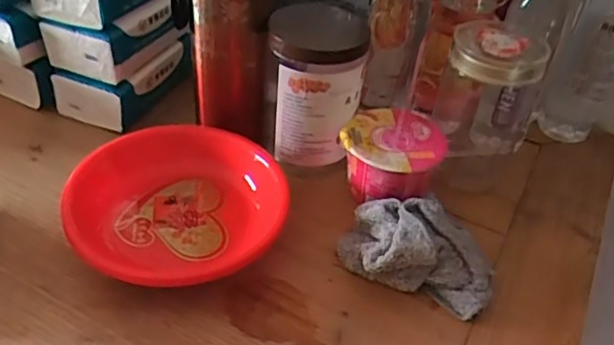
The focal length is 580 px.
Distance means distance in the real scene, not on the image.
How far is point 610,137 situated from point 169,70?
0.527m

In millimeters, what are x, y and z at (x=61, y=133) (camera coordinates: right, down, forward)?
(-269, -43, 625)

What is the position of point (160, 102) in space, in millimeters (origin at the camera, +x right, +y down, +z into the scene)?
(-186, -88, 724)

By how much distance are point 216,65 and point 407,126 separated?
19.7 cm

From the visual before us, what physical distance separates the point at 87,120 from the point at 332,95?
0.287 m

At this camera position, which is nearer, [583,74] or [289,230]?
[289,230]

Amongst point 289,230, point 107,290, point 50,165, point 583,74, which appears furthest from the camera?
point 583,74

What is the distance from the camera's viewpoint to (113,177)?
1.617 feet

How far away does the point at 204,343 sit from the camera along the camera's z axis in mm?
444

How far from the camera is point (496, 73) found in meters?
0.512

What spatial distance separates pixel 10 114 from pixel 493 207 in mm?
537

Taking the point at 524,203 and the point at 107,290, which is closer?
the point at 107,290

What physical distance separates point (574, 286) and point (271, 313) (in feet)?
0.904

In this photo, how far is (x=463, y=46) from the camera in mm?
540

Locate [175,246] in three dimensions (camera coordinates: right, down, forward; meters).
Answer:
(-0.114, 0.065, 0.500)

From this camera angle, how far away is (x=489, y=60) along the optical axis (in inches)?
20.24

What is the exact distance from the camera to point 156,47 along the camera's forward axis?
0.688 m

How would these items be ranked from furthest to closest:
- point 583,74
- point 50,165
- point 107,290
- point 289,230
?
point 583,74 > point 50,165 > point 289,230 > point 107,290

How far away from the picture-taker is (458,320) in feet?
1.569

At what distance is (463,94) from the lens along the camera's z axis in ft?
2.218

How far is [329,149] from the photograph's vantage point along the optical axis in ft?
1.907

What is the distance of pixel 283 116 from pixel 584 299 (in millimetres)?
319
